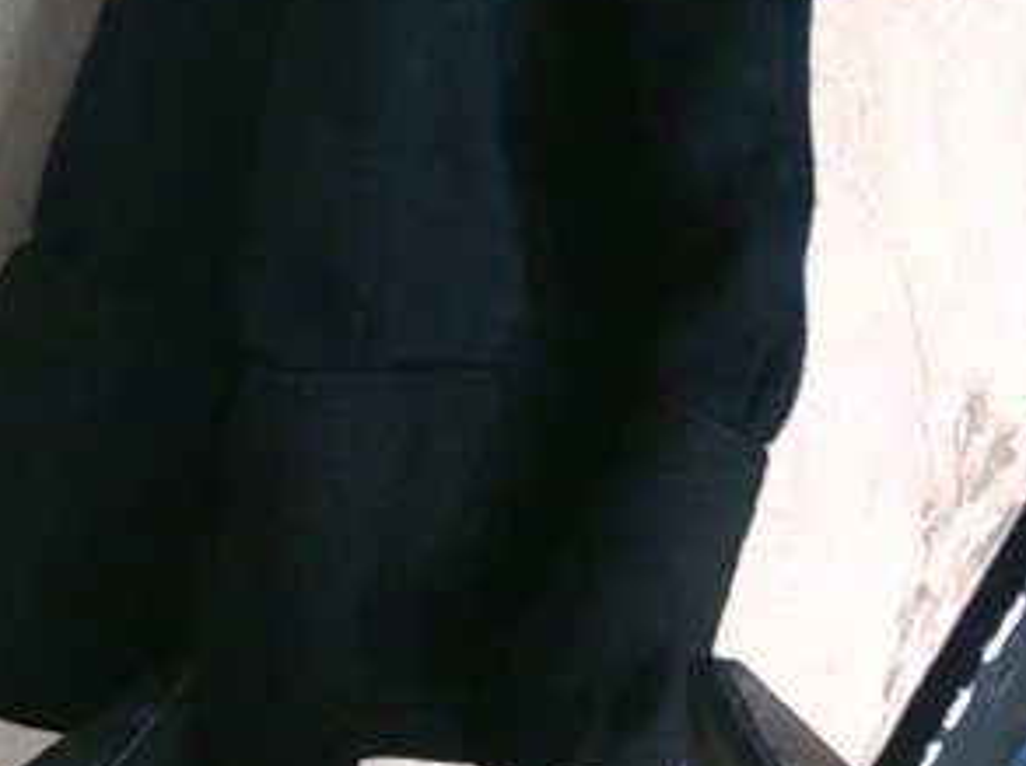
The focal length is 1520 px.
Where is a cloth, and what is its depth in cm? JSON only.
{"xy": [369, 403], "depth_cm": 12.6}
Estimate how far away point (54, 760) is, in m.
0.109
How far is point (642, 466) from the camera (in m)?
0.141
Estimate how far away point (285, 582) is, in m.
0.129
